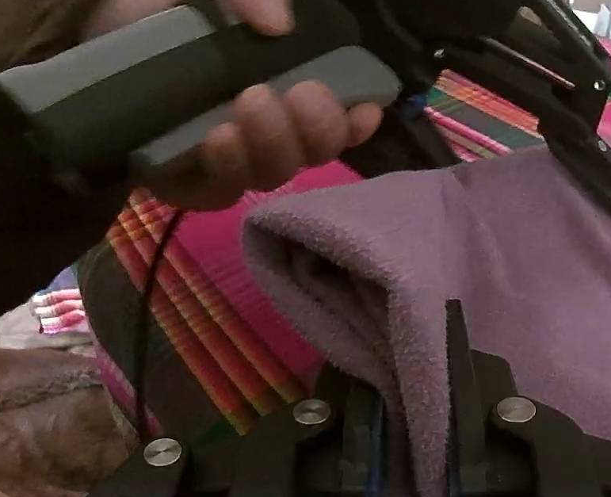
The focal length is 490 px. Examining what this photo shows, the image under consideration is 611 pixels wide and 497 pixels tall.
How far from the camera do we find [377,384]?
90mm

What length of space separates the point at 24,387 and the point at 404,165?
42.3 cm

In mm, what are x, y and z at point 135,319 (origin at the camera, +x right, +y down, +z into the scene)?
(-70, 29, 190)

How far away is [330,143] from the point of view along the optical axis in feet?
0.477

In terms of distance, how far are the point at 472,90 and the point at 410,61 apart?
0.787 feet

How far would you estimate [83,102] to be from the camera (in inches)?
4.07

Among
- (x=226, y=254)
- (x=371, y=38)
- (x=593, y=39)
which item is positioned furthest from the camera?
(x=226, y=254)

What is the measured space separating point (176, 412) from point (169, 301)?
0.050 meters

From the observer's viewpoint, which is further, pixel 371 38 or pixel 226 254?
pixel 226 254

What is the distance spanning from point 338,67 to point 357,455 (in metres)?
0.112

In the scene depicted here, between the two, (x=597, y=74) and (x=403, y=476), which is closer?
(x=403, y=476)

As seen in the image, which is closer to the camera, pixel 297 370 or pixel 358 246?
pixel 358 246

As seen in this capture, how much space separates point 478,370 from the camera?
0.291 ft

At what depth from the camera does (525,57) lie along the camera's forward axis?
146 millimetres

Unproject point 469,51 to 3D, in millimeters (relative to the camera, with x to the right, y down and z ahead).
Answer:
(56, -69, 154)

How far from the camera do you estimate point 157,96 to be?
11.4 centimetres

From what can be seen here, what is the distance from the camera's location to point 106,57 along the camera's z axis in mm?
107

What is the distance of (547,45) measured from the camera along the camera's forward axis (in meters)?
0.140

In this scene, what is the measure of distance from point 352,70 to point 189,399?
0.407 ft

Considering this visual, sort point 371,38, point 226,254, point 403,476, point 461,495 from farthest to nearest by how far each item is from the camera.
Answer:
point 226,254
point 371,38
point 403,476
point 461,495

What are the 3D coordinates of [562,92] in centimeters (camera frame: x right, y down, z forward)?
(9.0, -5.5, 15.0)

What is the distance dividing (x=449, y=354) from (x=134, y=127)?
8.8cm

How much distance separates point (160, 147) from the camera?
11.9 centimetres
